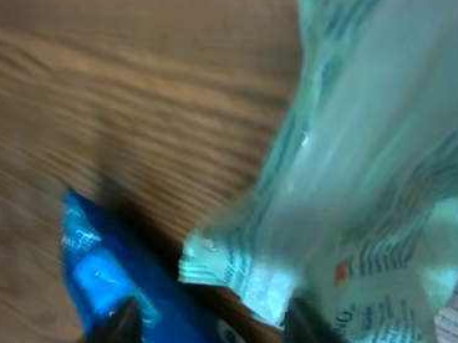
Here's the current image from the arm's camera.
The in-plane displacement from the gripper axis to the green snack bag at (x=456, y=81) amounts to 6 centimeters to the right and 5 centimeters up.
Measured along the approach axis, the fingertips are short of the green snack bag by 2 centimeters.
